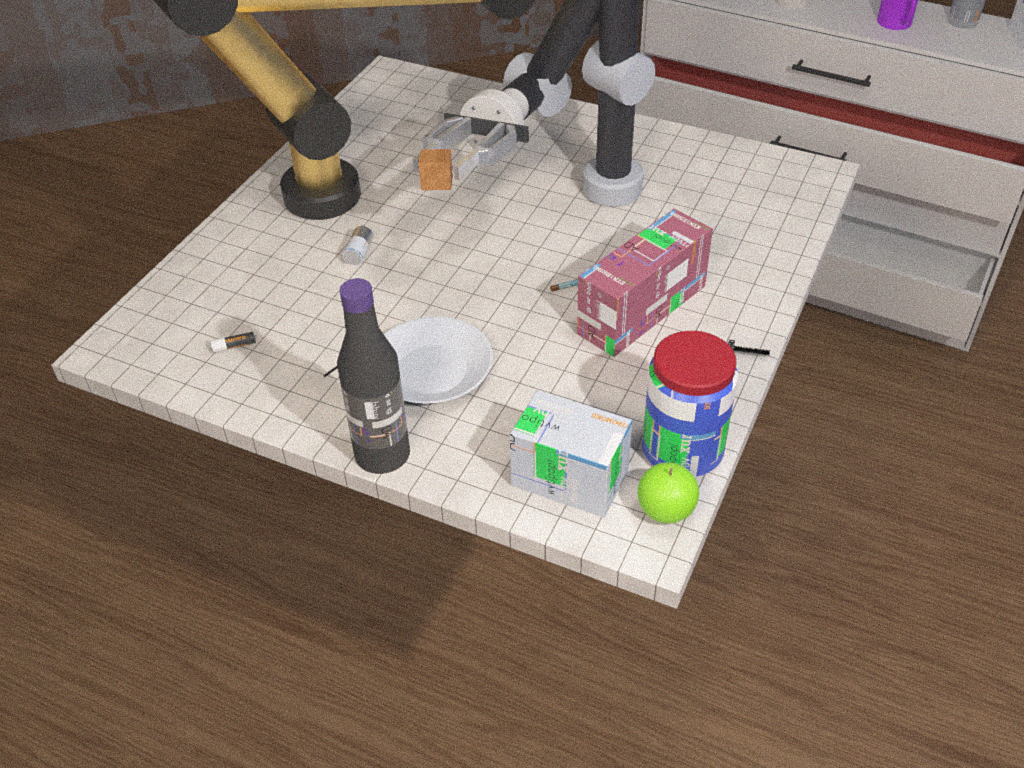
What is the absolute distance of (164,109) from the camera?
11.173 ft

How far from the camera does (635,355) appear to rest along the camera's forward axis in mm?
1274

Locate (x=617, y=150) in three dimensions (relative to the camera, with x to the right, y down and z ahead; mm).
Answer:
(137, -302, 1425)

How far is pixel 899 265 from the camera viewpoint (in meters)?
2.589

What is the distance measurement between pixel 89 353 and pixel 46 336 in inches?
61.23

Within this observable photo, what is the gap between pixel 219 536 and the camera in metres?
2.272

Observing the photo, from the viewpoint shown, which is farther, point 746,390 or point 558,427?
point 746,390

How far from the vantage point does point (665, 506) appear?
106.9 centimetres

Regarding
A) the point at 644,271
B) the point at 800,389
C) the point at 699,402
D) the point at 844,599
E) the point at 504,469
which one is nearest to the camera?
the point at 699,402

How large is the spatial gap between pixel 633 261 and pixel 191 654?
1.291 metres

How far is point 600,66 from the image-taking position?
1.350 m

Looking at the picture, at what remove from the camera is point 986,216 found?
2.255m

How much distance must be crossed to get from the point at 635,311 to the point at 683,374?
0.687 ft

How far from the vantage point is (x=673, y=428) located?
42.98 inches

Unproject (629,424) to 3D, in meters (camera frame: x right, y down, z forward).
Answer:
(0.116, 0.040, 1.091)

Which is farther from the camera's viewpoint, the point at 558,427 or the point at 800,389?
the point at 800,389

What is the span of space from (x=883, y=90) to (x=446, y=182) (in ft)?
4.523
